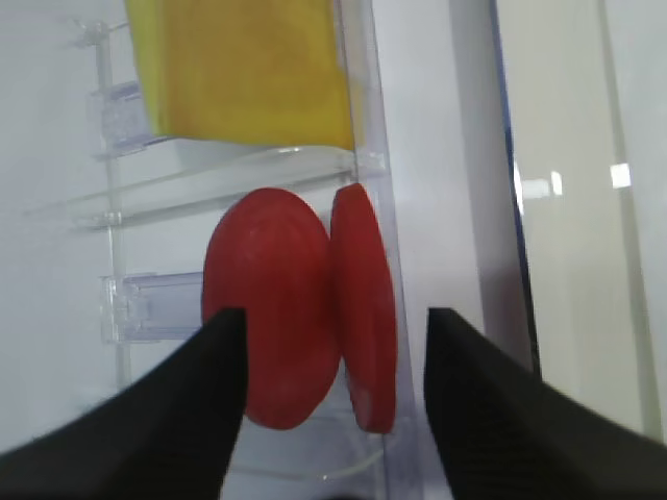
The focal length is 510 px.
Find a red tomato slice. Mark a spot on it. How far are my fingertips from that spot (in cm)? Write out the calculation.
Where the fingertips would meet: pixel (339, 344), depth: about 12.1 cm
Red tomato slice: pixel (267, 266), depth: about 18.0 cm
Ahead = object depth - fingertip depth = 18.0 - 12.1 = 5.9 cm
Right of the fingertips: about -2.5 cm
Down from the fingertips: about -1.4 cm
Total distance = sqrt(ahead^2 + right^2 + down^2) = sqrt(5.9^2 + (-2.5)^2 + (-1.4)^2) = 6.6 cm
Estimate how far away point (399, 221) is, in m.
0.217
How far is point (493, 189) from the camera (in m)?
0.199
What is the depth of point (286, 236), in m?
0.192
